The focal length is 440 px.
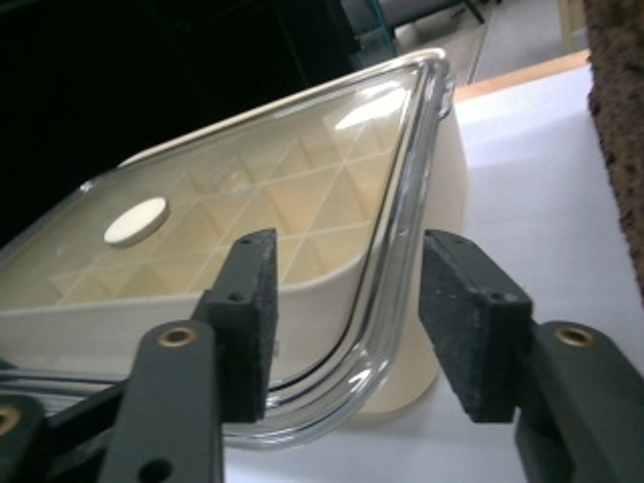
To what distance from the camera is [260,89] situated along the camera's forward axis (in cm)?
135.9

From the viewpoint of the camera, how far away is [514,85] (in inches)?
14.93

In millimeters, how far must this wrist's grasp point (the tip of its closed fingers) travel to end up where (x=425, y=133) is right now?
92

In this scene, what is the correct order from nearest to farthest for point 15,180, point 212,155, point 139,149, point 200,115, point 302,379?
point 302,379 < point 212,155 < point 15,180 < point 139,149 < point 200,115

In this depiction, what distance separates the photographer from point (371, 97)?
269mm

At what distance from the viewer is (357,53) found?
142.2 cm

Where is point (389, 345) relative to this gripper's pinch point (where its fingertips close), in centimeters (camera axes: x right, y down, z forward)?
(0.8, 1.4, -1.6)

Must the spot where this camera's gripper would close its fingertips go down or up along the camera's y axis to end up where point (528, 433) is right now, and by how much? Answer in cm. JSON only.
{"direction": "down", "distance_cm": 2.2}

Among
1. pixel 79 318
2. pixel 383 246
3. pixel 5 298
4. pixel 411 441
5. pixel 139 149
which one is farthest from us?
pixel 139 149

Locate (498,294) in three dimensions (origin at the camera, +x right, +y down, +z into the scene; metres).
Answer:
(0.030, 0.009, 0.075)

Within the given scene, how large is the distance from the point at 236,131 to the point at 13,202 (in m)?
0.862

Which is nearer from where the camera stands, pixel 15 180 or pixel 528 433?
pixel 528 433

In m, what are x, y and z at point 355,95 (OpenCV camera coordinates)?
(0.021, -0.092, 0.276)

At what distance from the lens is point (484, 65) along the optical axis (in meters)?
2.175

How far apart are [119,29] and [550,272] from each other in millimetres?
1347

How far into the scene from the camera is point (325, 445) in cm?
16.8

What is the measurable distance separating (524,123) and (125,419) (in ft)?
1.023

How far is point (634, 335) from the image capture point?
0.153m

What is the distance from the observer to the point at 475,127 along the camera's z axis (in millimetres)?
324

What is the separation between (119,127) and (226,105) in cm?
36.6

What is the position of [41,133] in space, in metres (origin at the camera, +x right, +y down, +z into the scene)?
(-0.659, -0.253, 1.005)

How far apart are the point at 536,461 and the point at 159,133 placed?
1.381 m

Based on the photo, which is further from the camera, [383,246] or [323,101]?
[323,101]

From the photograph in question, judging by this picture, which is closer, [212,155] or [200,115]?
[212,155]

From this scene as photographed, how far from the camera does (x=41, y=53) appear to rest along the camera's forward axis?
3.336ft

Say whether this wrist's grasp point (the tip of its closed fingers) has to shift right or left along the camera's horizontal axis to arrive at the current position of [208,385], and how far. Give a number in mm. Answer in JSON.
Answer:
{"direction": "left", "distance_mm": 22}

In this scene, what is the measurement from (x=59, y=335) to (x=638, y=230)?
0.814 ft
